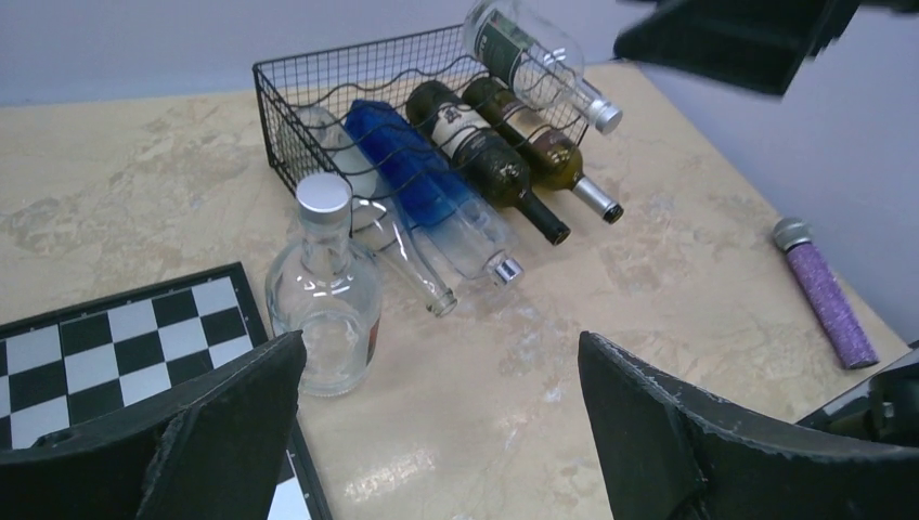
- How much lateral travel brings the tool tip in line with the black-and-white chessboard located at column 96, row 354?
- The arm's lateral step to align the jaws with the black-and-white chessboard located at column 96, row 354 is 31.8 centimeters left.
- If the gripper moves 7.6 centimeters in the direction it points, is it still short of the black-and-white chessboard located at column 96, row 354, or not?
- yes
